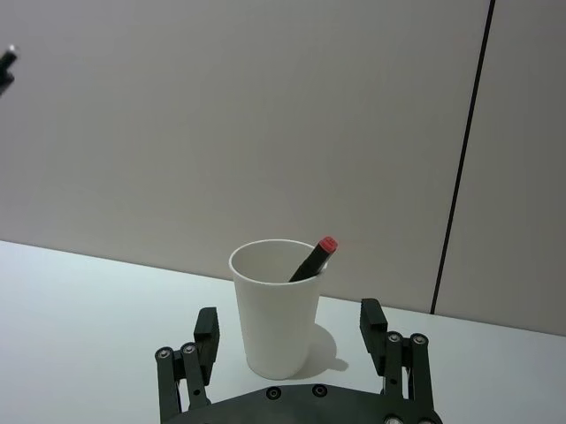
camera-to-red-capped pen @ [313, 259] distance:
0.27m
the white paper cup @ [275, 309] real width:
0.07m
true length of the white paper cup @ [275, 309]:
0.13m
